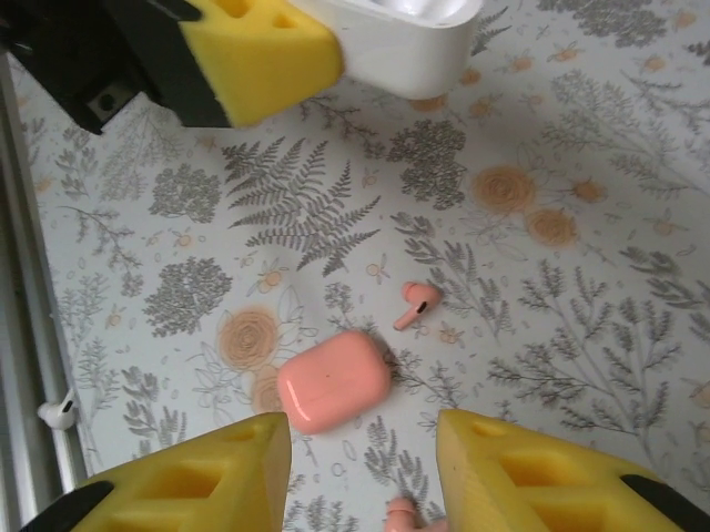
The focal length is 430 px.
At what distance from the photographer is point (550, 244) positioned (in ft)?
0.882

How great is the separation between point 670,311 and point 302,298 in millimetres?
214

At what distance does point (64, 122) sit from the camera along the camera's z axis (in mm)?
414

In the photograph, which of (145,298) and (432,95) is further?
(145,298)

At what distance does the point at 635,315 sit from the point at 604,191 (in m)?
0.087

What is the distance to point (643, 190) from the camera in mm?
276

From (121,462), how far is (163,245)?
148 mm

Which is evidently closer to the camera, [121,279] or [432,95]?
[432,95]

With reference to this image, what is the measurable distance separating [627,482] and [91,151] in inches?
17.67

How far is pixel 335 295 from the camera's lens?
0.277 metres

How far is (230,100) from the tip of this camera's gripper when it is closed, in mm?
96

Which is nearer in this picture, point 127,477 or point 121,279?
point 127,477

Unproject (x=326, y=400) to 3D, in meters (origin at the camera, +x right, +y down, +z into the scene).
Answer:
(-0.016, 0.070, 0.225)

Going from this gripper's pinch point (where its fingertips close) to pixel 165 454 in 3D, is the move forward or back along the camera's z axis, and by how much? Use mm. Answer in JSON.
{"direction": "back", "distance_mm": 22}

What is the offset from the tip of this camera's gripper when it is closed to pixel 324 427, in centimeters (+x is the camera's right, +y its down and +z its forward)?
(-1.9, 4.9, 13.2)

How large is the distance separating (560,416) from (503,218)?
12.5cm

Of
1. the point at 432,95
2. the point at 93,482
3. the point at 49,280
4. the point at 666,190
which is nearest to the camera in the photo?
the point at 93,482

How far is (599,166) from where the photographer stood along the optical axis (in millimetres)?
290

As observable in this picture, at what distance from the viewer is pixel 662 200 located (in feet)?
0.887

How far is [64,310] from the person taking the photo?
0.307 meters

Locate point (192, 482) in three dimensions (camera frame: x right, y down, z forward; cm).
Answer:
(-2.8, 3.7, 7.2)

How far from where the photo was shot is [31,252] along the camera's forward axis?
342 mm

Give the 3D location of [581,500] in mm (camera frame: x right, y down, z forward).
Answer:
(30, 32, 58)

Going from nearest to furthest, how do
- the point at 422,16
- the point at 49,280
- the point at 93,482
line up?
the point at 93,482 < the point at 422,16 < the point at 49,280

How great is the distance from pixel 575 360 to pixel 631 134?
0.565ft

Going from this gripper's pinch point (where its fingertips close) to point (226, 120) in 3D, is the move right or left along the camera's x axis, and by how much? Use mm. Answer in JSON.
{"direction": "left", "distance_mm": 42}

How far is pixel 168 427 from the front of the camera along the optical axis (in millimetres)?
254
